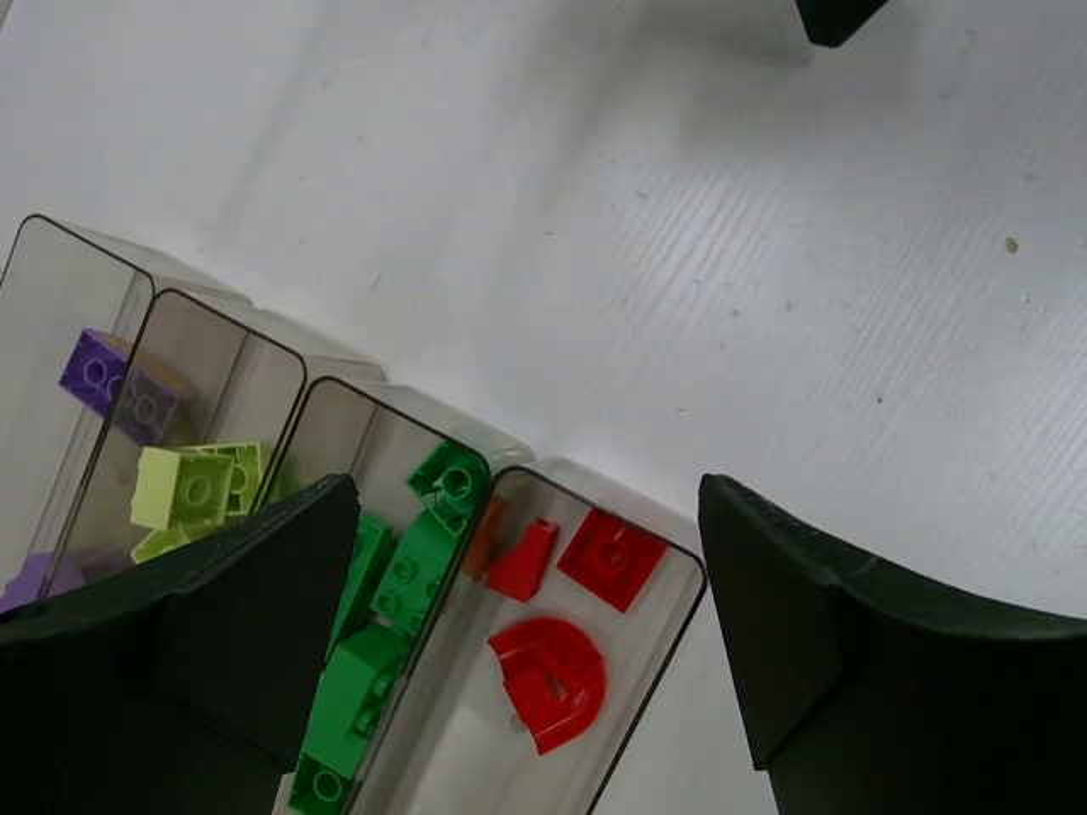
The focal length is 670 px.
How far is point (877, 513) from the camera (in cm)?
24.6
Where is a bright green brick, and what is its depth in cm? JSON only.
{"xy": [182, 488], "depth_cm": 26.5}
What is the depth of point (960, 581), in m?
0.240
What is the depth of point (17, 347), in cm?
35.2
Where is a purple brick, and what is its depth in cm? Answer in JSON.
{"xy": [92, 377], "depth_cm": 31.3}
